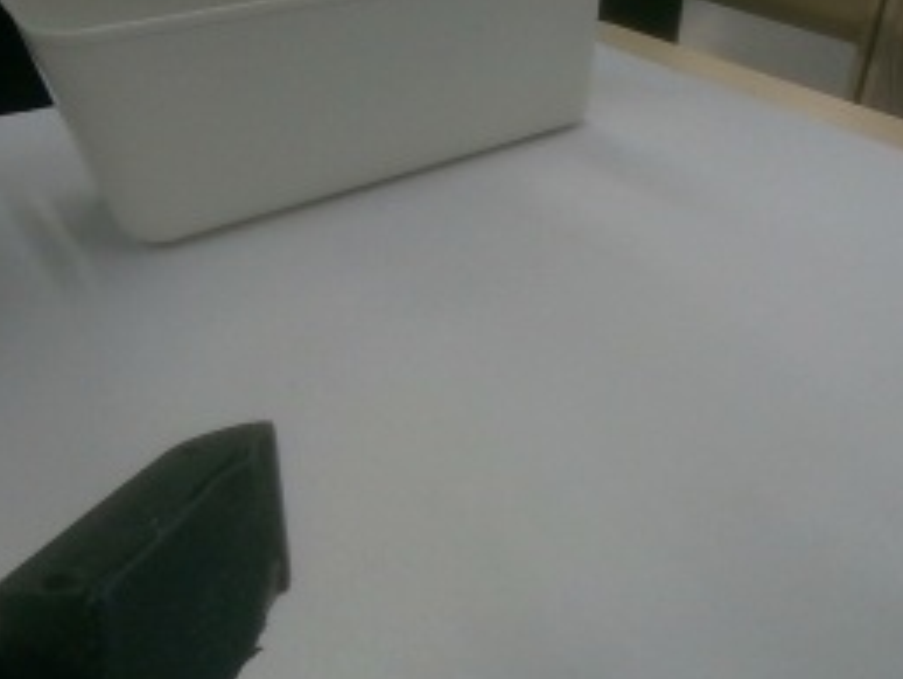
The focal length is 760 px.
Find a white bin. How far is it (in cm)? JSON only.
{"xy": [250, 99], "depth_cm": 32.5}
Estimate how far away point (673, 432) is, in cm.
25.7
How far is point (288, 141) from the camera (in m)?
0.34
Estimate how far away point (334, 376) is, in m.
0.28
